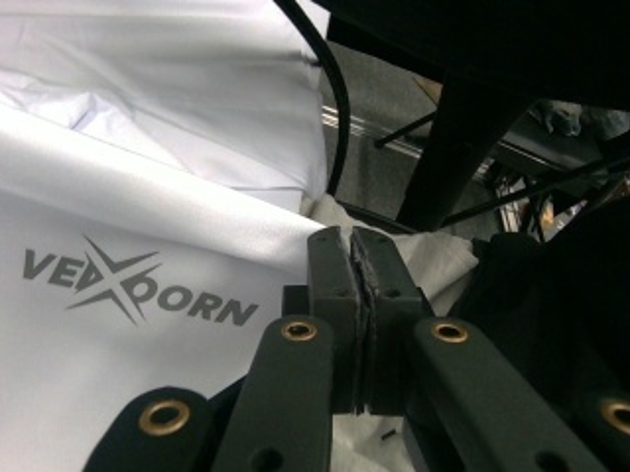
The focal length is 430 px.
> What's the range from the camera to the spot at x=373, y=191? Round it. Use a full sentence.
The distance between the lens and the spot at x=373, y=191 is 127 centimeters.
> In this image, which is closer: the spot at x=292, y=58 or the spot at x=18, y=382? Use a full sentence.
The spot at x=292, y=58 and the spot at x=18, y=382 differ in depth, and the closer of them is the spot at x=18, y=382.
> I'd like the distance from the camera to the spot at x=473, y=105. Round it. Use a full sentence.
From the lens, the spot at x=473, y=105 is about 42 centimeters away.
